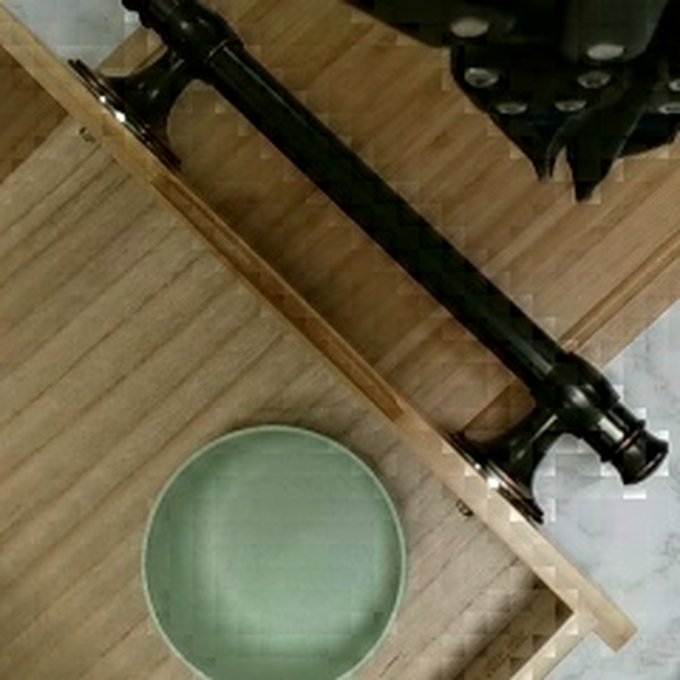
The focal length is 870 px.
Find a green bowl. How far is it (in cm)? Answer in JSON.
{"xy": [273, 553], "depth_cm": 41.1}
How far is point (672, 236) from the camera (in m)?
0.432
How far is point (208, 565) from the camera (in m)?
0.410
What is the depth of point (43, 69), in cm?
35.0
